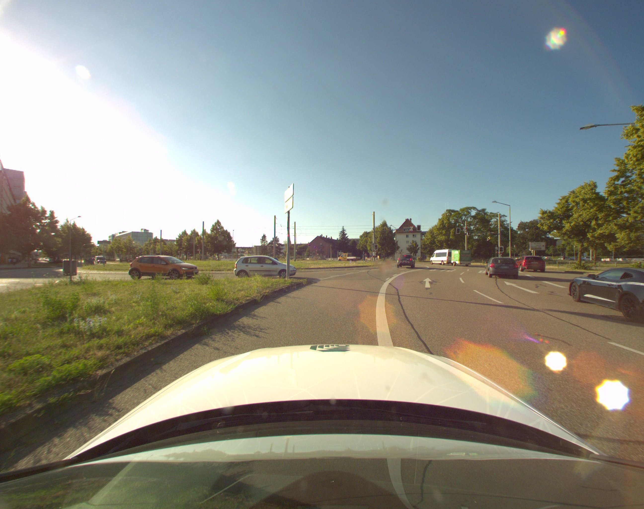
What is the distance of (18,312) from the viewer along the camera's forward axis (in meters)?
4.88

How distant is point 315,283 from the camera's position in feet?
41.0

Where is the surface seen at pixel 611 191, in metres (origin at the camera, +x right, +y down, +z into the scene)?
(20.76, -4.43, 17.58)

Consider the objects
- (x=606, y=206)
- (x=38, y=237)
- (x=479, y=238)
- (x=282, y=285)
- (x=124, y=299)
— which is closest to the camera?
(x=124, y=299)

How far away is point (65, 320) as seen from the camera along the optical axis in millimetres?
4518

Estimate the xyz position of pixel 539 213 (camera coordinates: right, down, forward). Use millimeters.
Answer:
(25137, -4576, 28424)

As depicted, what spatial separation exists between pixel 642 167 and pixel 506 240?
60.4 metres

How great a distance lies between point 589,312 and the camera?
22.5ft

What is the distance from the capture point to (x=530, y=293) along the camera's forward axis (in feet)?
33.6

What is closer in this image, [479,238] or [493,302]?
[493,302]

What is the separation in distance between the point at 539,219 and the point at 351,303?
32590 millimetres

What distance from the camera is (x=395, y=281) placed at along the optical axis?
14.0 meters

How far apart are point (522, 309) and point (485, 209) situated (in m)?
61.0

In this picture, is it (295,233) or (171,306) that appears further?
(295,233)

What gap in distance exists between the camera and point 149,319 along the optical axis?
446 cm

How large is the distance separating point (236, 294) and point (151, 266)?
10832 mm

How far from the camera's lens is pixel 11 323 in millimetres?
3950

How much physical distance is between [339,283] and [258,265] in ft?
17.5

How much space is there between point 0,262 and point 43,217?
44.7 meters

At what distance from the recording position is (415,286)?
468 inches

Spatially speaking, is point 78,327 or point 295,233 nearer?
point 78,327

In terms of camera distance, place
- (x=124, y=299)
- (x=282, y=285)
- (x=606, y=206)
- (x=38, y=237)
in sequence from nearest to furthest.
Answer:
(x=124, y=299), (x=282, y=285), (x=606, y=206), (x=38, y=237)

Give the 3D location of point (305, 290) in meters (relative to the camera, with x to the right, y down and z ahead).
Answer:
(-0.89, 1.55, 10.15)
